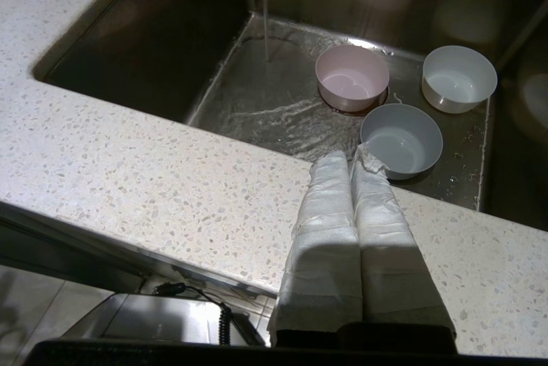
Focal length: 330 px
Q: Would a finger opening of 9 inches be too small for the white bowl seen at (459, 75)?
A: No
Q: Relative to the white bowl seen at (459, 75), where is the pale pink bowl seen at (351, 70) along the camera's left/right, up/down and forward/back axes? (in inches) Use signs: + is right and down and forward.
A: [-7.2, -0.5, 0.5]
Q: Hey, can you tell me if the pale pink bowl seen at (351, 70) is narrower than 2.4 inches?
A: No
